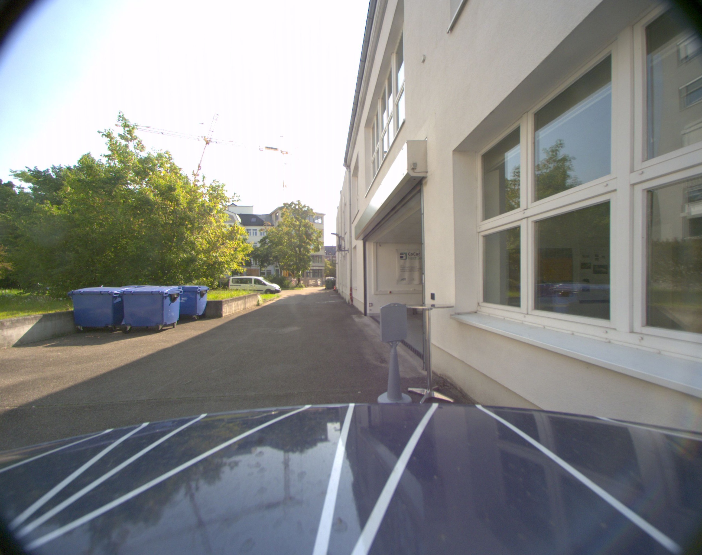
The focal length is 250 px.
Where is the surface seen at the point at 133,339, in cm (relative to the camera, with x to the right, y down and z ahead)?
(-632, 171, 710)

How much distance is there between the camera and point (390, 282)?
10.4m

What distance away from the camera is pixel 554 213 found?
2.07m

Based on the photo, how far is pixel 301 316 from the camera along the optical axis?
37.3 feet

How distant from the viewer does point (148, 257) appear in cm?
1078

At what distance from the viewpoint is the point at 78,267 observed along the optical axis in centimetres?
993

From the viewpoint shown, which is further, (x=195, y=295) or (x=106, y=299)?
(x=195, y=295)

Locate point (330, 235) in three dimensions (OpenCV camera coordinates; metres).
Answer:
(-1.34, -2.75, 15.05)

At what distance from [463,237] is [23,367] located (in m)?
8.48

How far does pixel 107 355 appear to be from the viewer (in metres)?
5.60

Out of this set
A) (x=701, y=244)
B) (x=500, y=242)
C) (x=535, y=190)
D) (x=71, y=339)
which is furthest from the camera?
(x=71, y=339)

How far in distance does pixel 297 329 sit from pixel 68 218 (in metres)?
11.1

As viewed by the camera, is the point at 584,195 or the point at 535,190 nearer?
the point at 535,190

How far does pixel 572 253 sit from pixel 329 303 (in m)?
14.4

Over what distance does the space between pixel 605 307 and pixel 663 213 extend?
3.96m

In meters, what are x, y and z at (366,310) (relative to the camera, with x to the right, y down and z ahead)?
(0.58, 1.26, 10.33)

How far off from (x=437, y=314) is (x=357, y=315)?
7.65m

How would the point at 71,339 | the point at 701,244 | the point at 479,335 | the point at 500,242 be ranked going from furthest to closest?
the point at 71,339
the point at 701,244
the point at 479,335
the point at 500,242

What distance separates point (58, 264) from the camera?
10.1 m

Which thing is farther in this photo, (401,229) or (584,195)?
(401,229)

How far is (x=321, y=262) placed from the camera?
73.4m

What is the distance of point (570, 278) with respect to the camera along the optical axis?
420 cm

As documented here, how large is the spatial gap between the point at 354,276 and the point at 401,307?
14.7 feet
